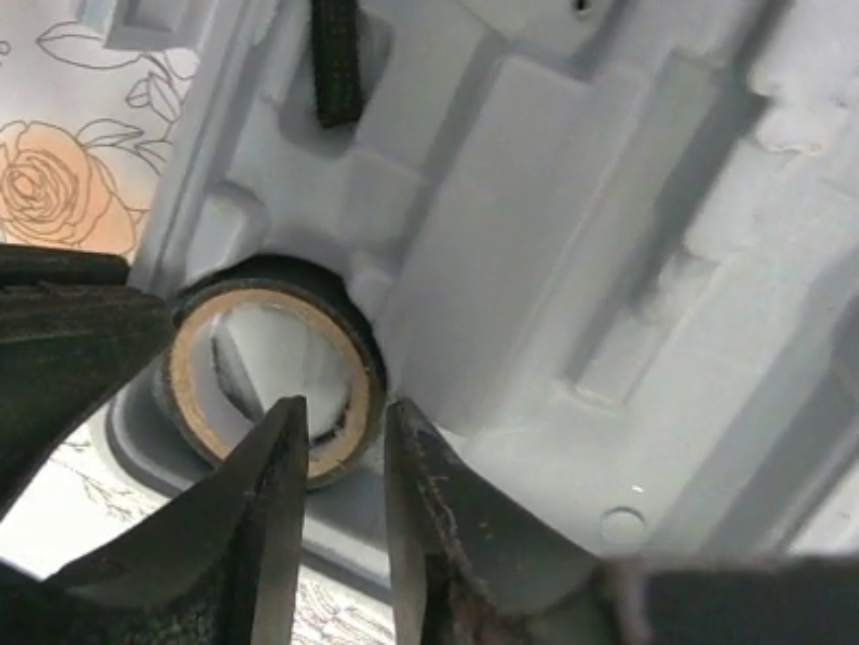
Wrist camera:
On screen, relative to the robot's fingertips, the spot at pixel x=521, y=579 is lower.
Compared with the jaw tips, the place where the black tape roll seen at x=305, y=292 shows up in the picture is higher.
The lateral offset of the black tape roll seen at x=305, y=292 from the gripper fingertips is 0.7 cm left.
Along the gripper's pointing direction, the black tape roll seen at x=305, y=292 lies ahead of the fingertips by 1.3 cm.
